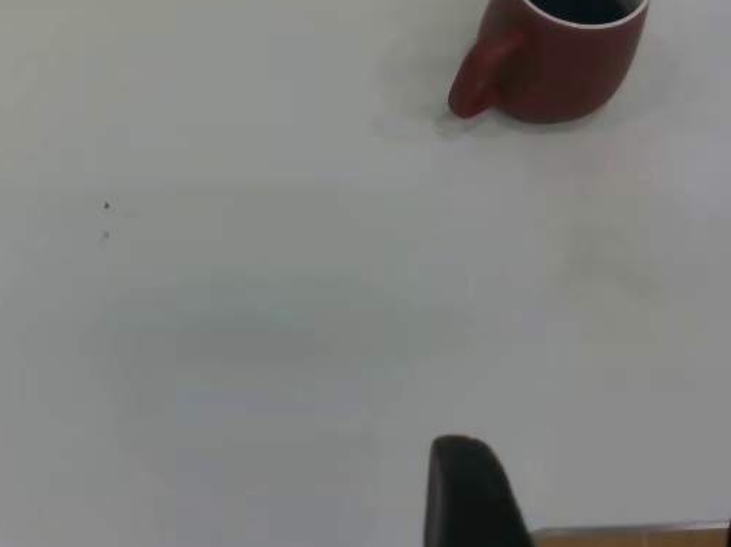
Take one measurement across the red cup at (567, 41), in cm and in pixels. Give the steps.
True span ≈ 8.9 cm
Edges: (486, 6), (628, 68)
Span in the image = √((628 − 486)² + (68 − 6)²) = 155 px
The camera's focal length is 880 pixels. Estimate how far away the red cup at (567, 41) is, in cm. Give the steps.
Depth = focal length × true span ÷ span in the image = 880 × 8.9 ÷ 155 = 50.5 cm
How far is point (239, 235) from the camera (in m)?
0.535
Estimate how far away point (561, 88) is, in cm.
52.1
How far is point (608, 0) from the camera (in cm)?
52.9
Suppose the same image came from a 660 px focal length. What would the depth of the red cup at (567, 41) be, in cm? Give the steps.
Depth = focal length × true span ÷ span in the image = 660 × 8.9 ÷ 155 = 37.9 cm
